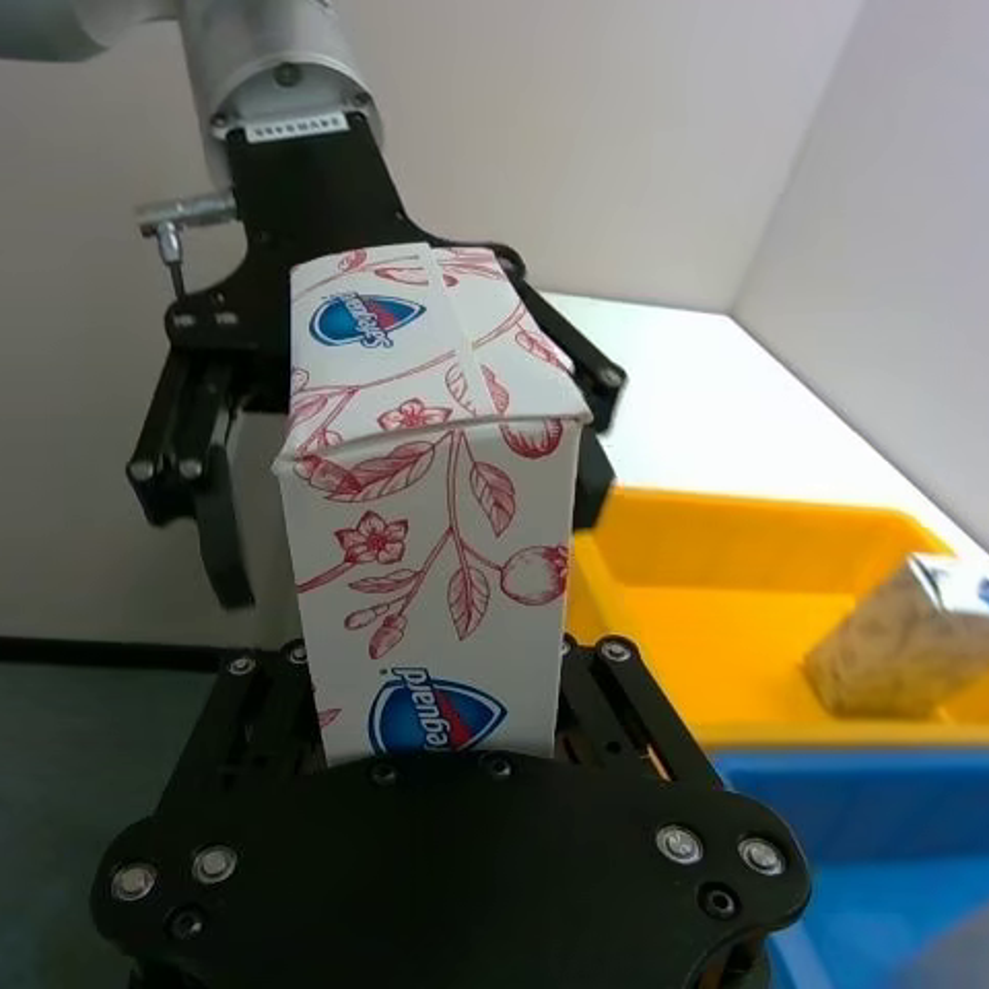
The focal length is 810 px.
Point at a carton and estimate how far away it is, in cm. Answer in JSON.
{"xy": [427, 458], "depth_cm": 9.9}
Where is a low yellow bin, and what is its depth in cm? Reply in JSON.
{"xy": [726, 588], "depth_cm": 49.4}
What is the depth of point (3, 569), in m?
1.095
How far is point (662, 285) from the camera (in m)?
0.931
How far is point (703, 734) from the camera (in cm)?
31.8
